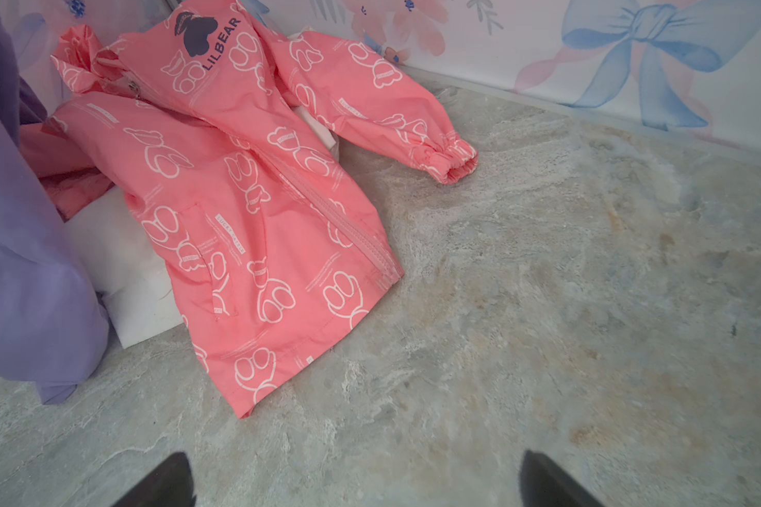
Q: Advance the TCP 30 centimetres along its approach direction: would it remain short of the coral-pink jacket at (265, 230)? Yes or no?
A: no
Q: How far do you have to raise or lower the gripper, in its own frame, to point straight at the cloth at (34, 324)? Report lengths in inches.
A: The gripper's vertical error to the cloth at (34, 324), expressed in its own frame, is 3.3 inches down.
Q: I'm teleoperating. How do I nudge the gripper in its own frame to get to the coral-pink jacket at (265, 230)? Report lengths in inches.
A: Go 3.3 inches to the left, 1.0 inches down and 10.0 inches forward.
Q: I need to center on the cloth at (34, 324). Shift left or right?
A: Left, judging by the image.
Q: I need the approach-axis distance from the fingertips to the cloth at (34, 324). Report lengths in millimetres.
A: I'd say 193 millimetres.
